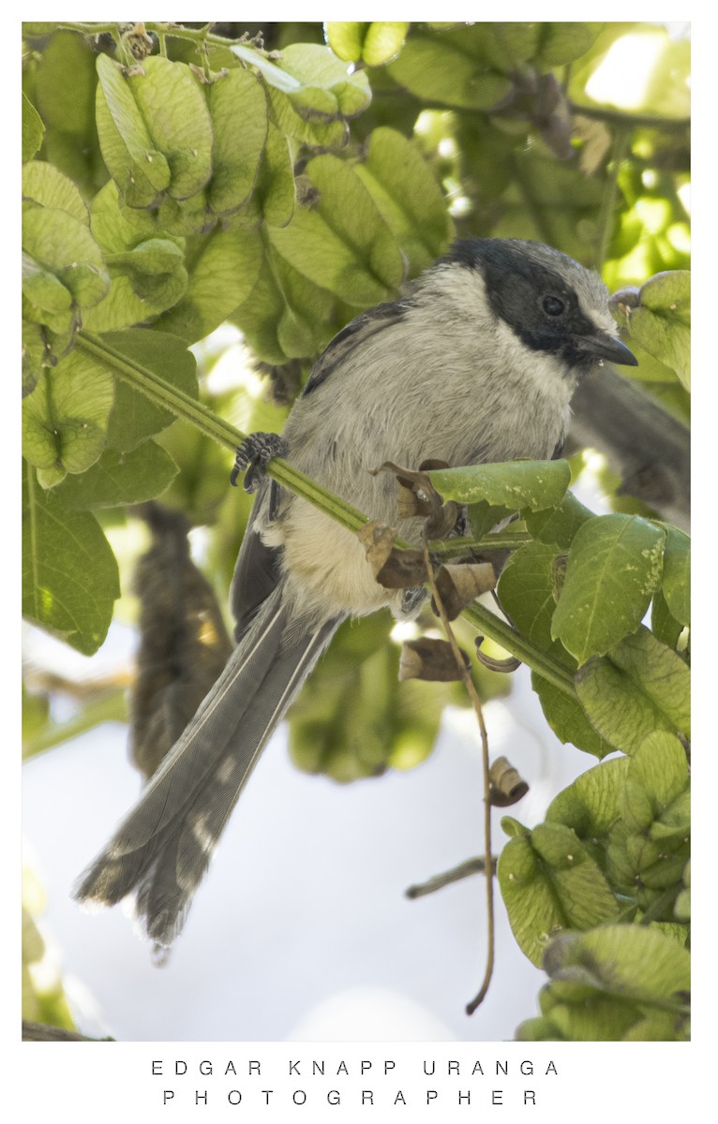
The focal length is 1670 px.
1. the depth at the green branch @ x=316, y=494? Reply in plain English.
The estimated depth of the green branch @ x=316, y=494 from the camera is 0.193 metres.
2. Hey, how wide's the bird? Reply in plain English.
To grasp the bird, the gripper must open about 0.035 metres.
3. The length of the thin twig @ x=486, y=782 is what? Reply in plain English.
Along its longest axis, the thin twig @ x=486, y=782 measures 0.055 metres.
